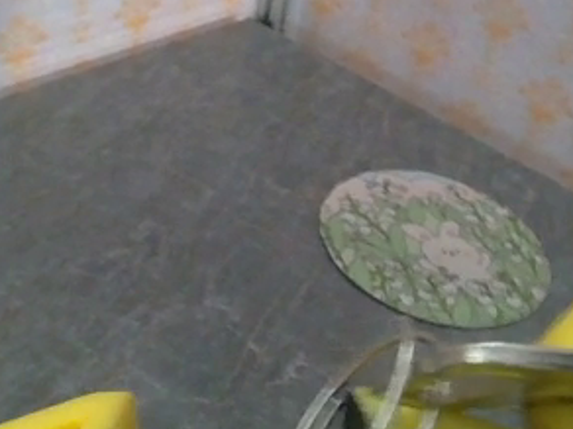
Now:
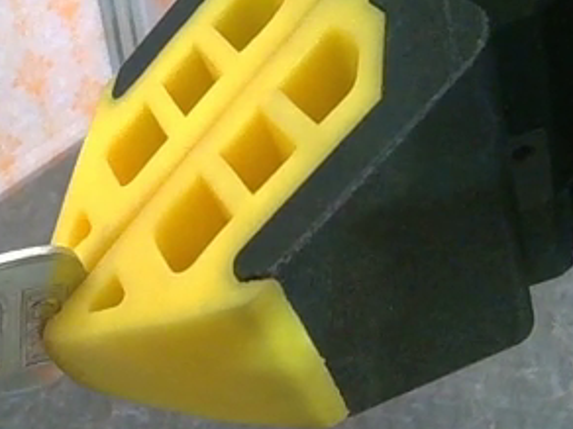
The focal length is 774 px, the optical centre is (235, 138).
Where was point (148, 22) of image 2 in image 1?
out of view
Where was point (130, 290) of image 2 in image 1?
moved
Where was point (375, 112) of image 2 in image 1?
moved
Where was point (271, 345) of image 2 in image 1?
moved
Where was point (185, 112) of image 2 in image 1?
out of view
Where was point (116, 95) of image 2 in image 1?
moved
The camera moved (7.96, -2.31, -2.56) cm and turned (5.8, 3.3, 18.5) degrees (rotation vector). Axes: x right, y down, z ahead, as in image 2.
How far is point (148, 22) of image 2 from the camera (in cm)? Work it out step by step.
Match in image 1: out of view, so can't triangulate
Depth by eye ≈ 92.9 cm
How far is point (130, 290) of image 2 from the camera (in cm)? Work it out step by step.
Match in image 1: it moved, so can't triangulate
Depth by eye ≈ 9.6 cm
